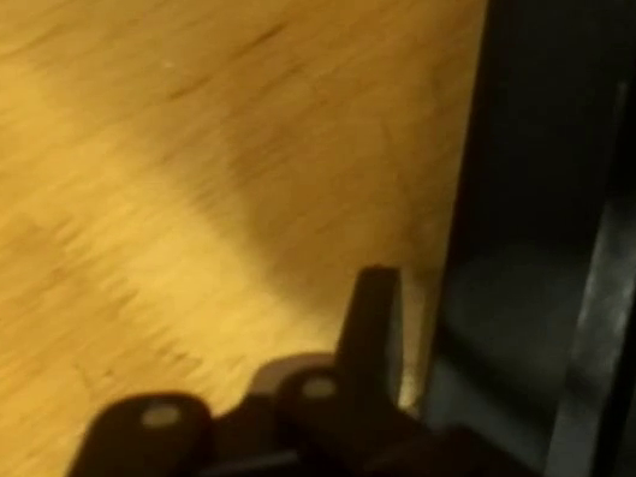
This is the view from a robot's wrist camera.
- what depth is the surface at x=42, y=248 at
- roughly 18.8 cm
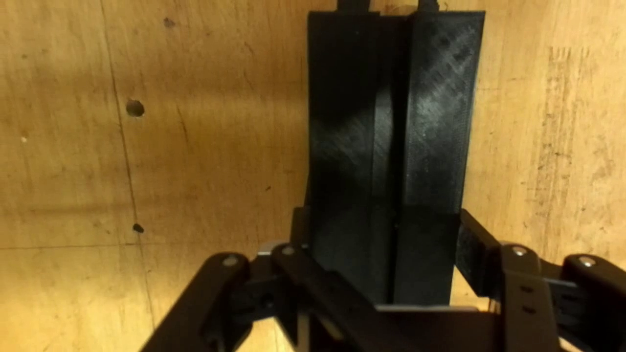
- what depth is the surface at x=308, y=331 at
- roughly 10.1 cm
